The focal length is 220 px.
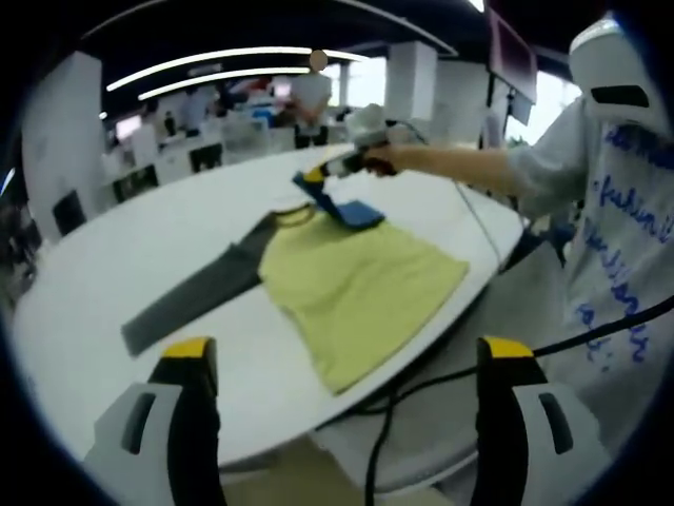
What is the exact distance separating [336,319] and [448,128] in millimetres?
5064

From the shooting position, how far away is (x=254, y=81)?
4.140m

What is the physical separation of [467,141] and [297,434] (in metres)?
5.043

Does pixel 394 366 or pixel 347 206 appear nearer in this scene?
pixel 394 366

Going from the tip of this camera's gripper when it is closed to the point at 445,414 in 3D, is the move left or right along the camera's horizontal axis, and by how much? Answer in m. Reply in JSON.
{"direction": "right", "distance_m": 0.133}

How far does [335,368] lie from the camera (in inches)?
10.47

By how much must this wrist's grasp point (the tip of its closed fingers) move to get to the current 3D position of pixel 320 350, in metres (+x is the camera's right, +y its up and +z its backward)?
(-0.032, -0.089, -0.157)

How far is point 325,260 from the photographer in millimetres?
442

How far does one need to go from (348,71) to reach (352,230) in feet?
19.830

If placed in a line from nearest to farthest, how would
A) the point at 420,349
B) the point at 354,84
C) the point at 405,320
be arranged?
the point at 420,349 → the point at 405,320 → the point at 354,84

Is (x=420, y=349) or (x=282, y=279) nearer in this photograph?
(x=420, y=349)

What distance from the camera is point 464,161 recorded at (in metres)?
0.310

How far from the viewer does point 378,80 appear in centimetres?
410.0

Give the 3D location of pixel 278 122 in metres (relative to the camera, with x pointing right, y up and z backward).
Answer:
(-0.788, 1.451, -2.227)

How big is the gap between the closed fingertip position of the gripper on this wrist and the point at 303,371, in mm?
188

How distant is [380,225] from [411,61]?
4439 millimetres

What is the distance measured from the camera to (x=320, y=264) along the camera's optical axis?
0.433 meters

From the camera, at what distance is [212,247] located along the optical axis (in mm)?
464

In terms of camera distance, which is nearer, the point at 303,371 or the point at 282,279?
the point at 303,371

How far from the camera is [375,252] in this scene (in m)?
0.472

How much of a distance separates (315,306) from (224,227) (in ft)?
1.203

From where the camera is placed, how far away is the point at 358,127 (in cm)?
34.4

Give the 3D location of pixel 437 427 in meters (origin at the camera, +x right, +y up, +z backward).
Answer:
(0.115, -0.227, -0.198)

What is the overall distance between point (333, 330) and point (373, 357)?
72 millimetres

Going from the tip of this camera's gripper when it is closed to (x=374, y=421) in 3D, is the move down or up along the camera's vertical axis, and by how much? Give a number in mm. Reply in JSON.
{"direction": "down", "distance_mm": 163}

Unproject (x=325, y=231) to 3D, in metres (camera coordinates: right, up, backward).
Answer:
(-0.049, 0.040, -0.529)

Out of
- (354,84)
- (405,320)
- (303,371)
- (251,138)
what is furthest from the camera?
(354,84)
